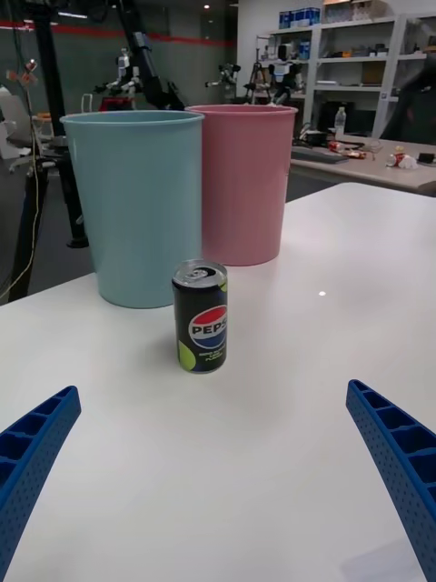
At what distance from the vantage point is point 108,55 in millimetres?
6541

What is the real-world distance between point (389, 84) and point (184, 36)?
403.1 cm

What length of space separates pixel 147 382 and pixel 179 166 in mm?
232

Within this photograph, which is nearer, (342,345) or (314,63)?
(342,345)

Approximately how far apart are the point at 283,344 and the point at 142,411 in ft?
0.562

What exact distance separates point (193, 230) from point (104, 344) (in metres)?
0.174

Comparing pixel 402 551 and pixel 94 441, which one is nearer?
pixel 402 551

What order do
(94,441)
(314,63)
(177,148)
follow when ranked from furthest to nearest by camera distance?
(314,63)
(177,148)
(94,441)

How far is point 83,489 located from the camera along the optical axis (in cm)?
25.4

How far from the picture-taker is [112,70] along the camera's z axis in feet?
21.798

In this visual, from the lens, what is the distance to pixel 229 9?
7316 millimetres

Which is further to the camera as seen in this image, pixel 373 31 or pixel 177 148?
pixel 373 31

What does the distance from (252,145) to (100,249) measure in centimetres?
24.1

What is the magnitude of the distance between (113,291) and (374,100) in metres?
7.324

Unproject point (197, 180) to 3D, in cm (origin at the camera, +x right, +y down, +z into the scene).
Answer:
(-2.3, -13.5, 42.9)

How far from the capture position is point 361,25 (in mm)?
5974

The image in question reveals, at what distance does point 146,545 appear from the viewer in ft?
0.729

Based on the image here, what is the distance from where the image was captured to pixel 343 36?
20.413ft

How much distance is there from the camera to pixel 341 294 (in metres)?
0.495

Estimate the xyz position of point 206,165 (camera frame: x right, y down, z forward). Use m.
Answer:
(-0.014, -0.177, 0.498)

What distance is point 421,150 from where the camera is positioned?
214.9 centimetres

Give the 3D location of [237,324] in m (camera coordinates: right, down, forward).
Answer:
(0.026, 0.038, 0.437)

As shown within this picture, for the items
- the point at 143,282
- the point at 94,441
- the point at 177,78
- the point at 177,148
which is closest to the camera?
the point at 94,441
